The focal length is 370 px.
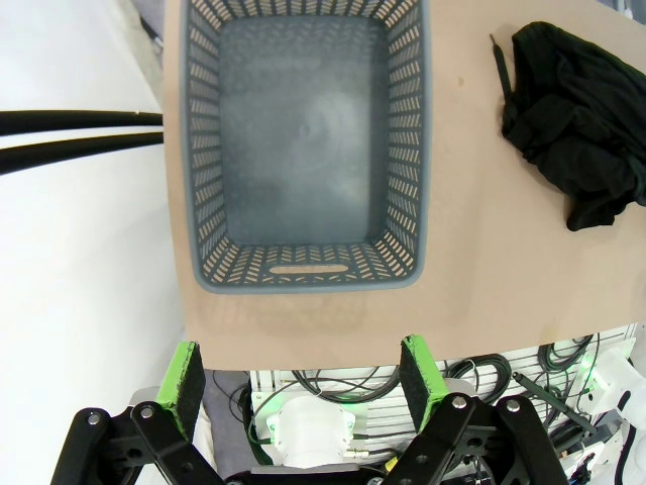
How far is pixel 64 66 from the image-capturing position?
69.0 cm

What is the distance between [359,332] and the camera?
51.2 cm

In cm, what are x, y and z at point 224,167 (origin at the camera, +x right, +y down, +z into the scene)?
(-11.9, -9.4, 42.5)

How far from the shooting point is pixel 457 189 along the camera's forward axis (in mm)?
456

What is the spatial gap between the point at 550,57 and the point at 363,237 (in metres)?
0.338

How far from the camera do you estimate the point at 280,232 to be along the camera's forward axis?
1.494 feet

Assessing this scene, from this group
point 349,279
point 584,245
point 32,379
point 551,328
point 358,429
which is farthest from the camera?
point 358,429

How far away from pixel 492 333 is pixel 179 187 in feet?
1.669

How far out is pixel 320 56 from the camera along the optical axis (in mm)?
393

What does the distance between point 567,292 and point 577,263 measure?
0.053 metres

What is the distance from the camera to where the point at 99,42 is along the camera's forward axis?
88.5cm

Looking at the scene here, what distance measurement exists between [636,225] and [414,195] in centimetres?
51.0

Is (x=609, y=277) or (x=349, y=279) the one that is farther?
(x=609, y=277)

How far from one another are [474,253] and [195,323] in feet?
1.339

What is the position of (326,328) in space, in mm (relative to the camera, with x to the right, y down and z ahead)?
(5, 117, 506)

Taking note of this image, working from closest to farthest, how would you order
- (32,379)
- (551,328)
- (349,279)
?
(349,279), (32,379), (551,328)

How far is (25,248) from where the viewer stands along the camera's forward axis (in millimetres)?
451

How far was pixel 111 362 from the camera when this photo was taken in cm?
66.6

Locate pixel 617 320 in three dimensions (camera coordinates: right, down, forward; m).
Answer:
(0.594, 0.152, 0.556)

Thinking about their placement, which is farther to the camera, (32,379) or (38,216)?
(38,216)

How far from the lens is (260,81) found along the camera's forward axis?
0.398 metres

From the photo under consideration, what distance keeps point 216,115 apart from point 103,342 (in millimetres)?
535

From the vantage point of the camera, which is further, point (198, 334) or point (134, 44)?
point (134, 44)
